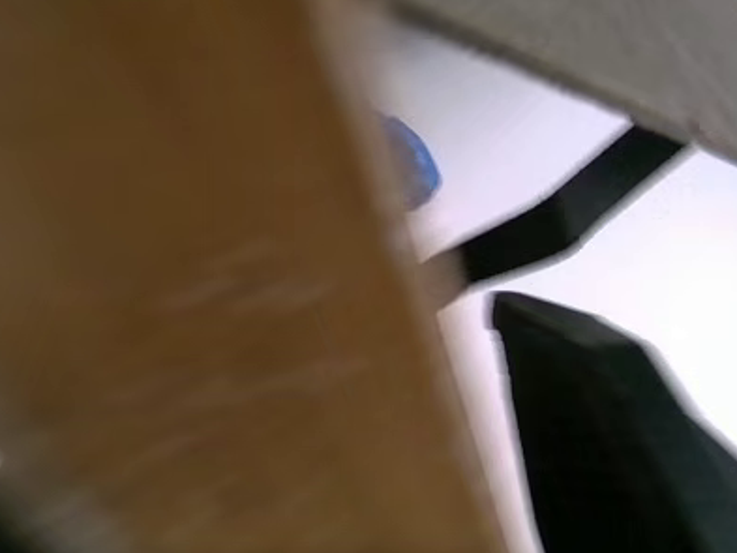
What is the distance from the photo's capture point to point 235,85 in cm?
5.9

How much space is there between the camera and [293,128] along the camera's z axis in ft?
0.19

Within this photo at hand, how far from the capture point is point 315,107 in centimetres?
5.8

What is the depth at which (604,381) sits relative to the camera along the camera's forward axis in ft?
0.24
